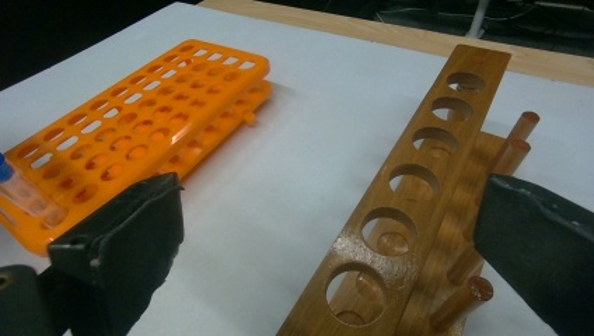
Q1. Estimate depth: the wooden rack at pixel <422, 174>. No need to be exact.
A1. From the viewpoint of this photo, the wooden rack at pixel <422, 174> is 15 cm away.

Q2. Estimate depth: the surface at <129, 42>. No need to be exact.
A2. From the viewpoint of this photo, the surface at <129, 42> is 48 cm away.

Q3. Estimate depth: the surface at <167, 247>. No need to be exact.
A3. From the viewpoint of this photo, the surface at <167, 247> is 8 cm away.

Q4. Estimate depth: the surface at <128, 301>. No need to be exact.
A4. From the viewpoint of this photo, the surface at <128, 301> is 6 cm away.

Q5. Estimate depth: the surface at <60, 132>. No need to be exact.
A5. From the viewpoint of this photo, the surface at <60, 132> is 27 cm away.

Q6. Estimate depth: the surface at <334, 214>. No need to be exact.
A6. From the viewpoint of this photo, the surface at <334, 214> is 23 cm away.

